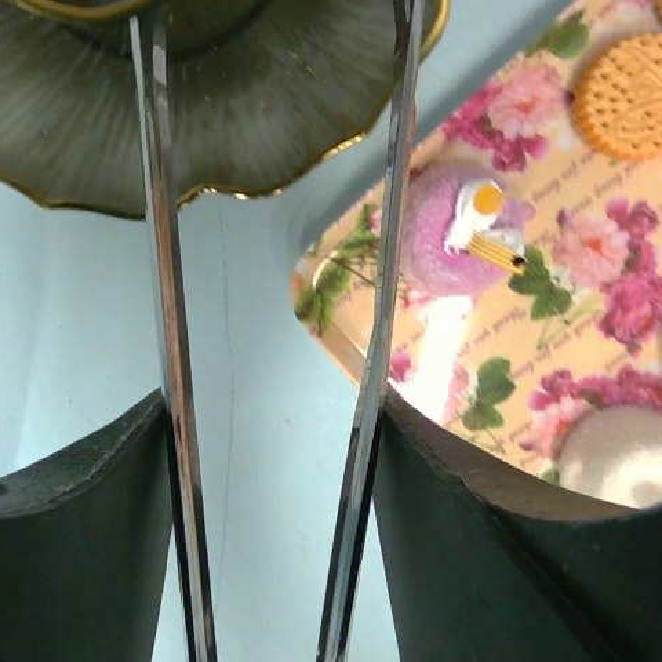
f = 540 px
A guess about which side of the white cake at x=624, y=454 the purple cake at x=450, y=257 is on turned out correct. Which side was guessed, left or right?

Left.

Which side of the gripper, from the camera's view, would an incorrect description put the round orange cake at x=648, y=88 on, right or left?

Left.

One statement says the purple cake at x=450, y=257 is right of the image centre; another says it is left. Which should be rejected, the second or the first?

The second.

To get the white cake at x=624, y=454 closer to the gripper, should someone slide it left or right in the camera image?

Left.

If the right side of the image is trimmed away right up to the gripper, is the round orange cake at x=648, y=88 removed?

Yes.

